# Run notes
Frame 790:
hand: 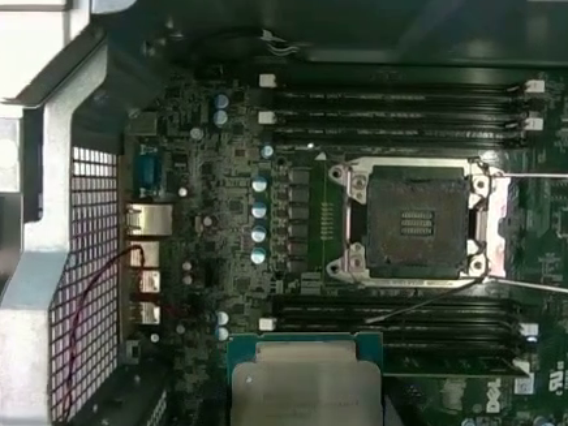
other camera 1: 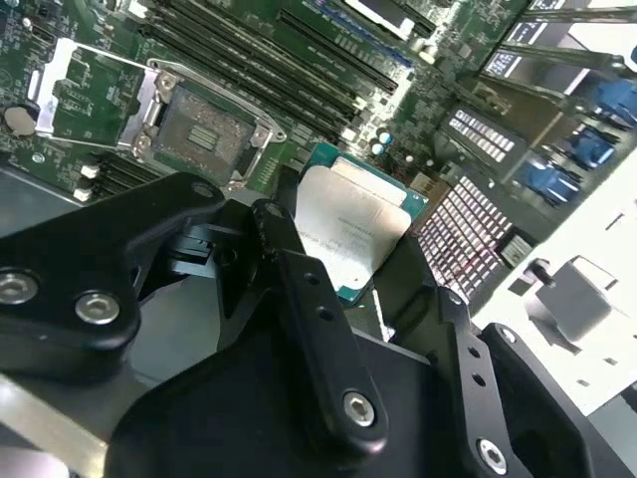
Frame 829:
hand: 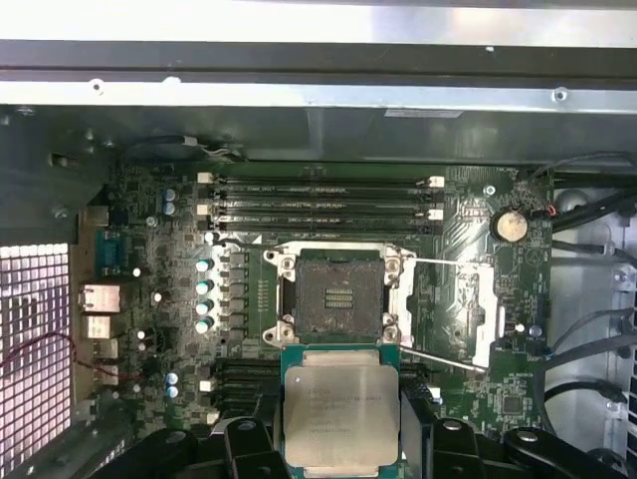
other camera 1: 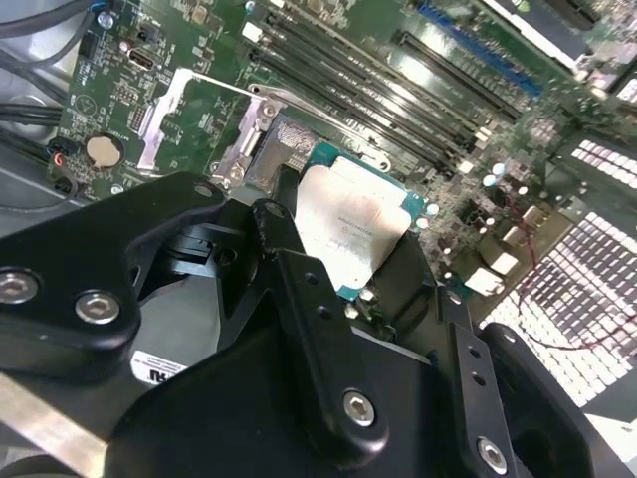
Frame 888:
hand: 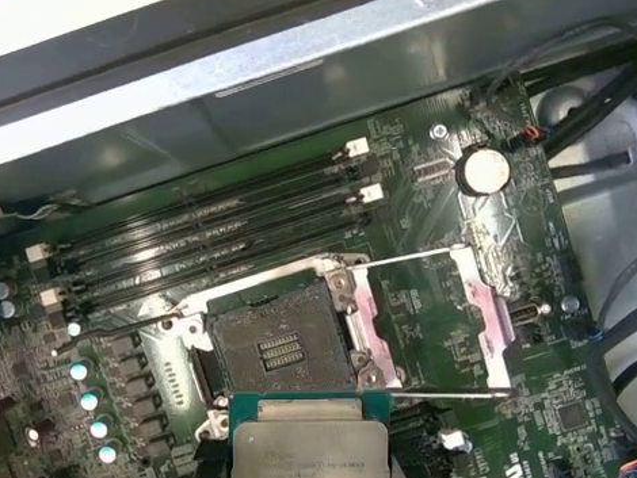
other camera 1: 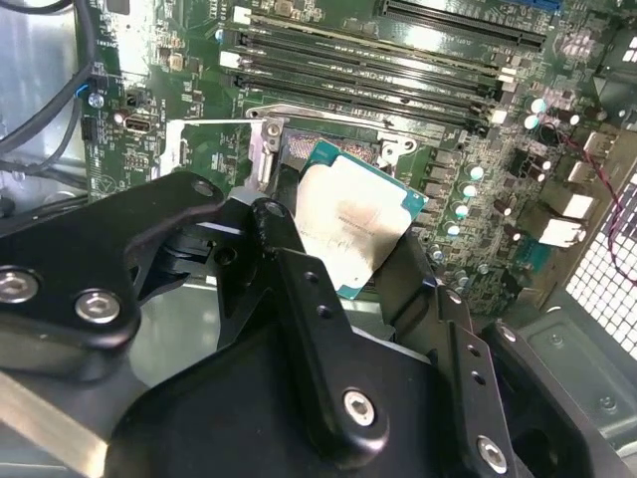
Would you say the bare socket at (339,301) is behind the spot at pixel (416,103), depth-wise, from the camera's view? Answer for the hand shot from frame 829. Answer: Yep
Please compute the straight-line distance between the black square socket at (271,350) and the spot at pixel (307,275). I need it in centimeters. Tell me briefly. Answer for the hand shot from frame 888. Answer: Close to 3.9cm.
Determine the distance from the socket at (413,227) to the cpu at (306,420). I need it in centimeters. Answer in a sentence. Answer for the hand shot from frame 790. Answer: I'd say 18.1cm.
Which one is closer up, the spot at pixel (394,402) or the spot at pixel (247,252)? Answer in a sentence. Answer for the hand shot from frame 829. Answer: The closer one is the spot at pixel (394,402).
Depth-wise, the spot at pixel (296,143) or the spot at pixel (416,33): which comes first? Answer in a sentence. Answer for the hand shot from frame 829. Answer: I'd say the spot at pixel (416,33).
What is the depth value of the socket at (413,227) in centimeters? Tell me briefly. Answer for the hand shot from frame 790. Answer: About 30.3cm.
